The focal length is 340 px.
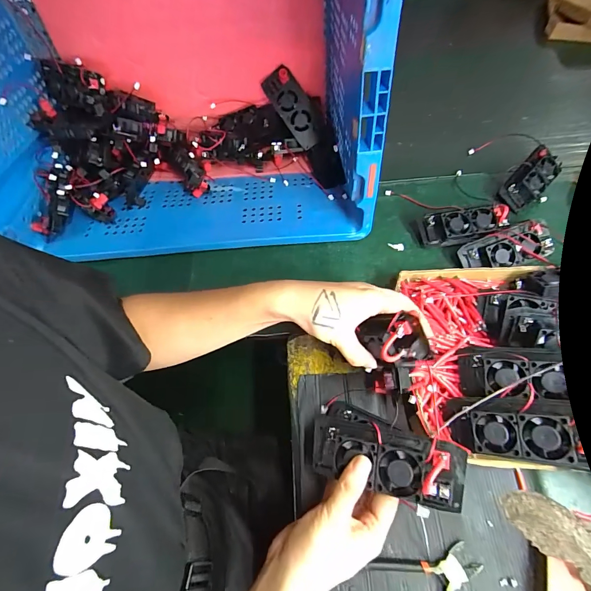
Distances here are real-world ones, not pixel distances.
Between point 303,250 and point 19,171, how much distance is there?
1.556 ft

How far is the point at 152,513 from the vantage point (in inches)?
10.78

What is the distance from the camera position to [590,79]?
2.373 ft

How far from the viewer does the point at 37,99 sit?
0.59 metres

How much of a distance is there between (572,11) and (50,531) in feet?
4.52

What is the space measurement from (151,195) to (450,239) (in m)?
0.52

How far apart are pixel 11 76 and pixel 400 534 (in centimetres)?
84.0

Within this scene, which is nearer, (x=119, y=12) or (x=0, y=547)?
(x=0, y=547)

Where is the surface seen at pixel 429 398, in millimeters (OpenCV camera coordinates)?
(158, 121, 404)

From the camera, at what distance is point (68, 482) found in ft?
0.66

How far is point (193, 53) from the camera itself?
1.917 feet

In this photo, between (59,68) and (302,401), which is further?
(59,68)

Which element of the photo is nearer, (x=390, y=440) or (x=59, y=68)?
(x=390, y=440)

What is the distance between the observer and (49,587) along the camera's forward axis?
179 mm

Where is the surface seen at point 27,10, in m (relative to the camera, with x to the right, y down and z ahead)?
(-0.428, -0.456, 0.549)

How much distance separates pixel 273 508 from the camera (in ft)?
1.45

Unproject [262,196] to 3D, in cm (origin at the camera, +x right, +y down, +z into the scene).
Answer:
(-5.8, -17.7, 61.2)

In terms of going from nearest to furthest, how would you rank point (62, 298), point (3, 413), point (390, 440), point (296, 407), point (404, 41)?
point (3, 413) < point (62, 298) < point (390, 440) < point (296, 407) < point (404, 41)

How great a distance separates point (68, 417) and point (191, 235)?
397 mm

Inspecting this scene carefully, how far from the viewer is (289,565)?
27.8 cm

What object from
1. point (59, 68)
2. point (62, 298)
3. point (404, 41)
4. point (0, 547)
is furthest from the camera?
point (404, 41)

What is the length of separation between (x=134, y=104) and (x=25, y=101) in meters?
0.18

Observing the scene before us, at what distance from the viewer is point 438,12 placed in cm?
105.9
